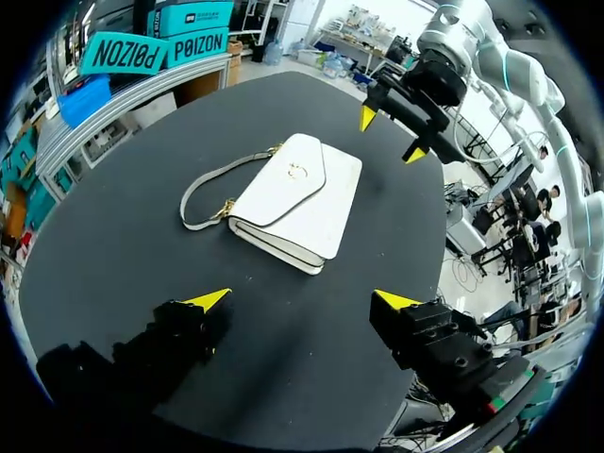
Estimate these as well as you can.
Looking through the camera, the spot at <140, 307> is about 176 millimeters away.
The camera sees the spot at <330, 288> at a depth of 266 millimeters.
The range from the camera to the spot at <242, 86> is 481 millimeters.
For the spot at <394, 299> versus the spot at <352, 73>, the deeper object is the spot at <352, 73>.
Going straight from the spot at <181, 290> to the spot at <394, 299> covers 233 millimeters.
The spot at <181, 290> has a depth from the camera of 207 millimeters.
The spot at <244, 359> sits 191 millimeters from the camera.
Measured in 3D, the distance from the spot at <242, 86> to the spot at <140, 307> is 608 millimeters.
